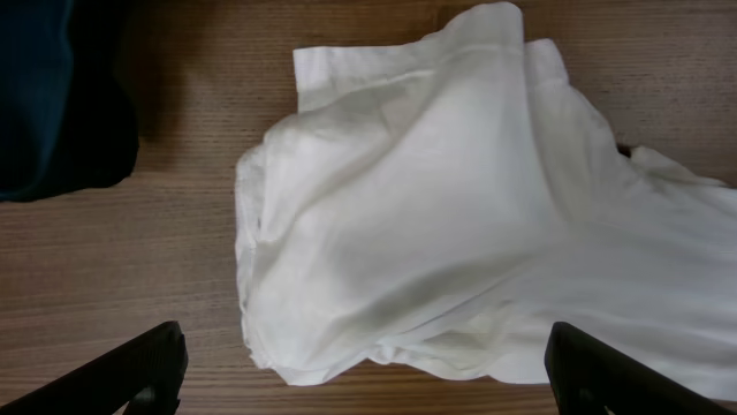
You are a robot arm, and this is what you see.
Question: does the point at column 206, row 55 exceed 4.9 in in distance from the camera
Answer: Yes

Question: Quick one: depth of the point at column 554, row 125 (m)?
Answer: 0.206

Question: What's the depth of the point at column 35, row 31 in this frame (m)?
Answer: 0.129

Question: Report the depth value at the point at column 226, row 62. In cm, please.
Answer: 19.5

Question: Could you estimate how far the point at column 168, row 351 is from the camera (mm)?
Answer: 88

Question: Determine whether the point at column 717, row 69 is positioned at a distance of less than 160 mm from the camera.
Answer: No

